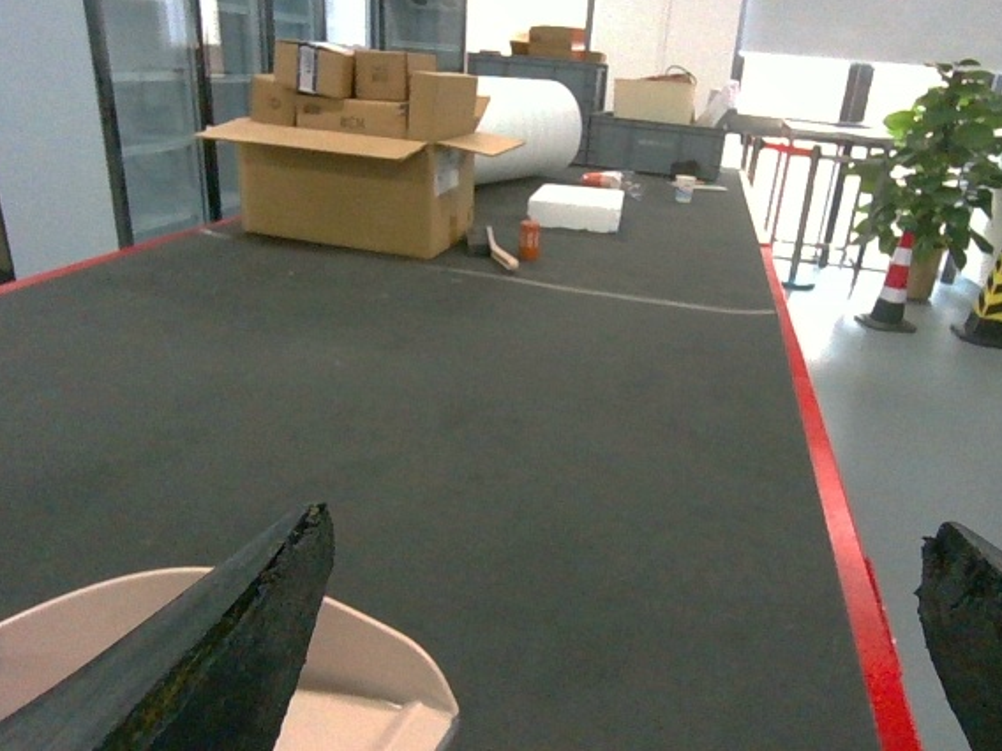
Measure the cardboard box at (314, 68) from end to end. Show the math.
Physical span ≈ 16.3 cm
Edge pixels: (273, 64), (354, 73)
Apparent span = √((354 − 273)² + (73 − 64)²) = 81 px
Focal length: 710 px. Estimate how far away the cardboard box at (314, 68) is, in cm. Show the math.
Depth = focal length × physical span / apparent span = 710 × 16.3 / 81 = 142.9 cm
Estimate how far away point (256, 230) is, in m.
1.593
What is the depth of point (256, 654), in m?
0.076
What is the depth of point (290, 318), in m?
1.146
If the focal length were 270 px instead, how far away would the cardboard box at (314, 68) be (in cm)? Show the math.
Depth = focal length × physical span / apparent span = 270 × 16.3 / 81 = 54.3 cm
